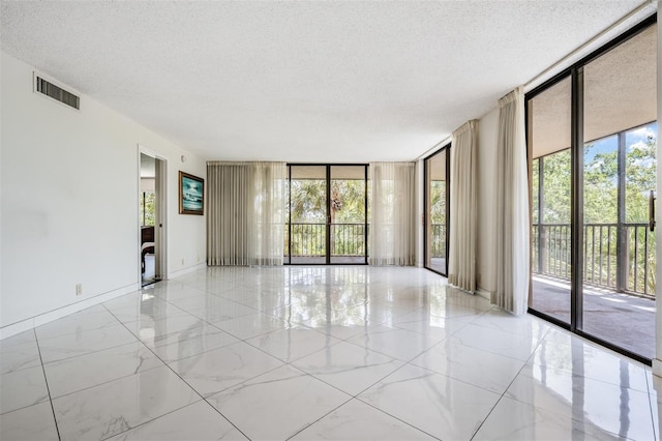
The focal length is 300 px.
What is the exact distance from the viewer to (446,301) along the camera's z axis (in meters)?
3.75

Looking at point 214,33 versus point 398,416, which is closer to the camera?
point 398,416

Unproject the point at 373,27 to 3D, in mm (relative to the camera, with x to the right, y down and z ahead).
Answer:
(307, -1379, 2162)

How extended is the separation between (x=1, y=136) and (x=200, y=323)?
7.45ft

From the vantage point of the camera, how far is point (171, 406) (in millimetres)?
1568

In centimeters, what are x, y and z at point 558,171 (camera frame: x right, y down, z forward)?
(333, -72, 443)

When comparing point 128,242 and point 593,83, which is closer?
point 593,83

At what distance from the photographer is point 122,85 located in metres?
3.10

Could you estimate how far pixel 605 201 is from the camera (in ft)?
12.9

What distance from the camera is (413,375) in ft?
6.24

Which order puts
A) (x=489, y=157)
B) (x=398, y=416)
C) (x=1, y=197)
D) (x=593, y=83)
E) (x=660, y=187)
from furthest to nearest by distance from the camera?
(x=489, y=157)
(x=593, y=83)
(x=1, y=197)
(x=660, y=187)
(x=398, y=416)

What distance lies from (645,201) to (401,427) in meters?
4.07

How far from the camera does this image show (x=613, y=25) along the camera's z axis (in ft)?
7.05

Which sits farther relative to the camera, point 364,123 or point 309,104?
point 364,123

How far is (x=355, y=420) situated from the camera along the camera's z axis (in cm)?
146

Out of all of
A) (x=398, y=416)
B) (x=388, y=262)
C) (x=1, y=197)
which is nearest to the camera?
(x=398, y=416)

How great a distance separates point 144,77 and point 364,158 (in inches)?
174

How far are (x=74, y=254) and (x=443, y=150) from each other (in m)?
5.67

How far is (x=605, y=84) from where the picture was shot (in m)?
3.10

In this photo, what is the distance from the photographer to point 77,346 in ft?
7.73

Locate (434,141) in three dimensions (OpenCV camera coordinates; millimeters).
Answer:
(1787, -1360, 5199)

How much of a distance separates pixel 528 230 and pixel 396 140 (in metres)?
2.64

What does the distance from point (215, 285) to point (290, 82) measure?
10.7ft
